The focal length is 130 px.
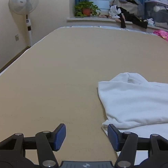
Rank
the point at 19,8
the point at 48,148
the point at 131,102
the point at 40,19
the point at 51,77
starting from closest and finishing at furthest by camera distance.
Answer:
the point at 48,148, the point at 131,102, the point at 51,77, the point at 19,8, the point at 40,19

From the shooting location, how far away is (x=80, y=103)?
33.4 cm

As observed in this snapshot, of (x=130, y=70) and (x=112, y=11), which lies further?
(x=112, y=11)

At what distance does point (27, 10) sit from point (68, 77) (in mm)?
1670

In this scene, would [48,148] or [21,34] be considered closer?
[48,148]

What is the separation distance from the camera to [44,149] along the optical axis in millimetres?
72

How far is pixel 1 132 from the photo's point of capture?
0.815 feet

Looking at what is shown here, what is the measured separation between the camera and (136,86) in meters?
0.365

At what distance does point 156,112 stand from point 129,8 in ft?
7.006

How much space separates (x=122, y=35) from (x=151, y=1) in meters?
1.528

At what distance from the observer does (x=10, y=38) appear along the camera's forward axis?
1.619 metres

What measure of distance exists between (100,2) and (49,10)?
3.405 feet

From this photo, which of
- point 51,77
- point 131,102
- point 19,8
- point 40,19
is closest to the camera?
point 131,102

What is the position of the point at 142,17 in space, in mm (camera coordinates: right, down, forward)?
(1048, -1256, 1958)

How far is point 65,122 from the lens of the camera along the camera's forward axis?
0.283 m

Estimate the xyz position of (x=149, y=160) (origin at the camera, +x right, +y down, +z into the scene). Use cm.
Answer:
(3.7, 4.2, 5.5)

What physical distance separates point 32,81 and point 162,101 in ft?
1.430

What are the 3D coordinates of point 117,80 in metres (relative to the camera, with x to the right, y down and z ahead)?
(0.103, -0.013, 0.382)

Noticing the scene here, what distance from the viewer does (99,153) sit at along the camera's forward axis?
0.713 ft

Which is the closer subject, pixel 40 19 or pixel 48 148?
pixel 48 148

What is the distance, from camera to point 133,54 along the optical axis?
657 mm

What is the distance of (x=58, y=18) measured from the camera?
5.993 feet

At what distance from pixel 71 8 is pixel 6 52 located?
122.5 cm
